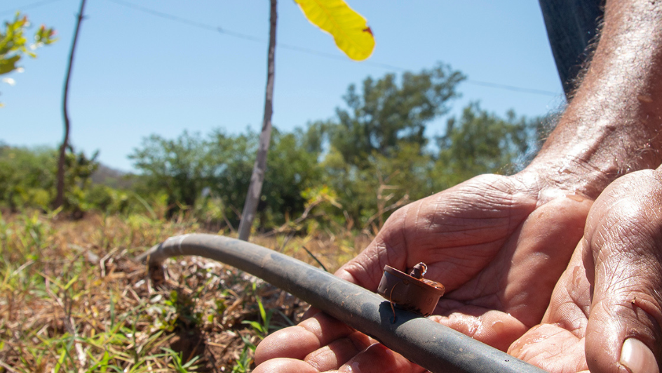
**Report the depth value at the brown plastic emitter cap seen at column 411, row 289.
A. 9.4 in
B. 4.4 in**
A

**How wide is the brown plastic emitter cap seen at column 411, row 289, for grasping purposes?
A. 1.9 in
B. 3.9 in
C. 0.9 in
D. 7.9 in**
C

